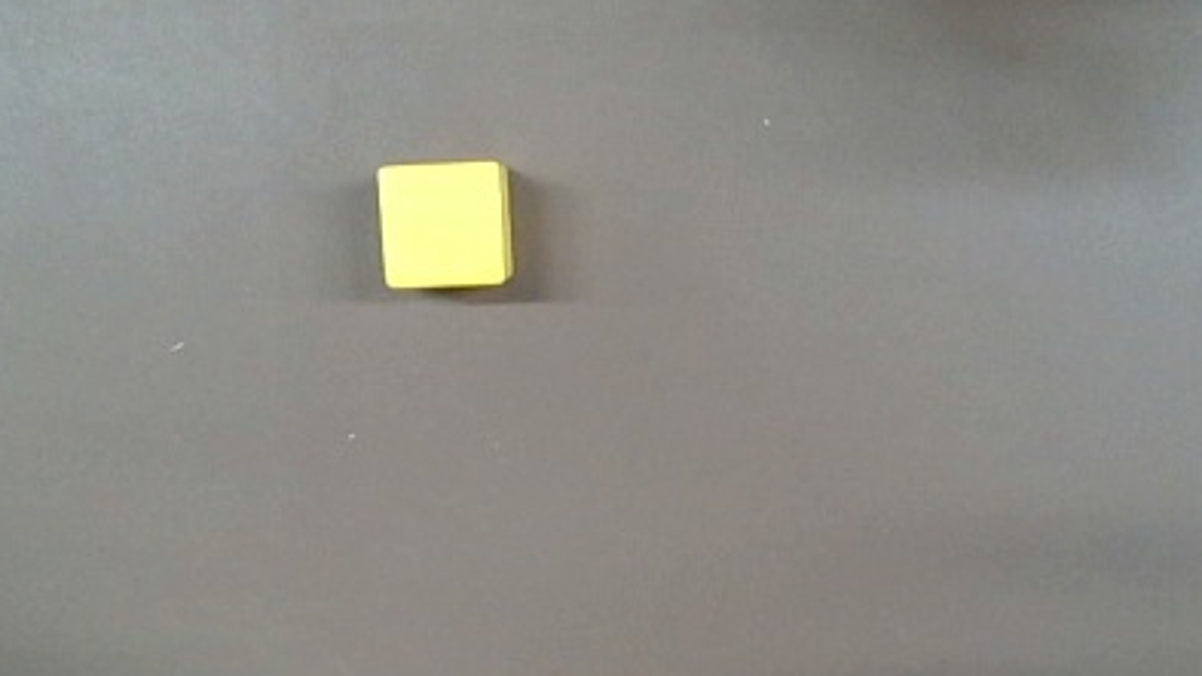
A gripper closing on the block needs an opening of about 0.05 m.
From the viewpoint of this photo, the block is 0.48 m away.
